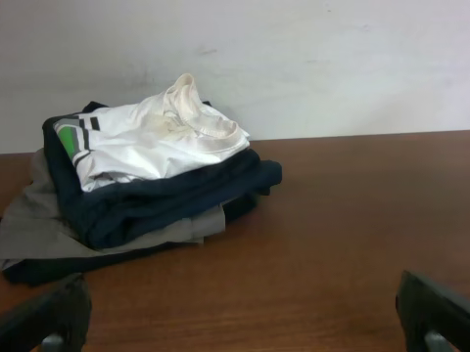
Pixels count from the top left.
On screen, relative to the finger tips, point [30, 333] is lower.
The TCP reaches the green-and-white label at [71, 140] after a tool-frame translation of 22 centimeters left, 6 centimeters down and 30 centimeters forward.
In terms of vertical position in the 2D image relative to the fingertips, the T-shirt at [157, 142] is further up.
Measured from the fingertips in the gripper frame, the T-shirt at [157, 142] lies 11 centimeters left, 7 centimeters down and 31 centimeters forward.
